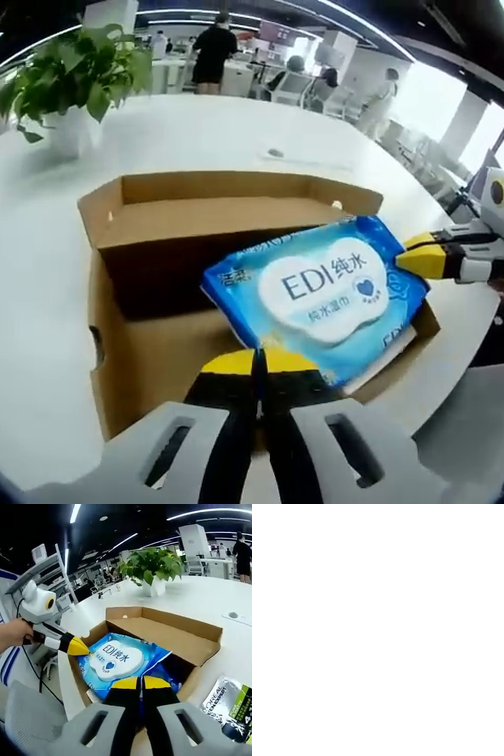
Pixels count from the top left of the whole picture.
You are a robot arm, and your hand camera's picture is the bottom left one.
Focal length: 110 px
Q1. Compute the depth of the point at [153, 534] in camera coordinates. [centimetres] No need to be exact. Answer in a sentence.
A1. The point at [153, 534] appears at a camera distance of 387 centimetres.

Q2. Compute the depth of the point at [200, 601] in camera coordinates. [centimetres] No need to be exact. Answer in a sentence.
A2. The point at [200, 601] appears at a camera distance of 40 centimetres.

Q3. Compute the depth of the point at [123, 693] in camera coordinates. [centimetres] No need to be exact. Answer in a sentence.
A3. The point at [123, 693] appears at a camera distance of 8 centimetres.

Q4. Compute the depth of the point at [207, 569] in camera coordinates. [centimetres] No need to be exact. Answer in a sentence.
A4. The point at [207, 569] appears at a camera distance of 212 centimetres.

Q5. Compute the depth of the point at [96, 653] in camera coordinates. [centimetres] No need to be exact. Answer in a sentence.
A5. The point at [96, 653] appears at a camera distance of 20 centimetres.

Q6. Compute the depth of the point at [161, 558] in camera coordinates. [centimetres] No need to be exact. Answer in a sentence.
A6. The point at [161, 558] appears at a camera distance of 43 centimetres.

